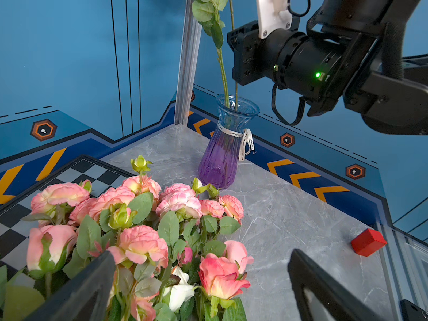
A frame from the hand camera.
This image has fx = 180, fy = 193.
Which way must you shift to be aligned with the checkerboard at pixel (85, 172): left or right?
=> left
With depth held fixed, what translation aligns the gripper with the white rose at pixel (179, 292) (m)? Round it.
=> left by 0.03 m and down by 0.18 m
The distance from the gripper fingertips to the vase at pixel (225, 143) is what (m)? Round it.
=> 0.35 m
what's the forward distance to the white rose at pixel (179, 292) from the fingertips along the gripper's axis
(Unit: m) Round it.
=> 0.08 m
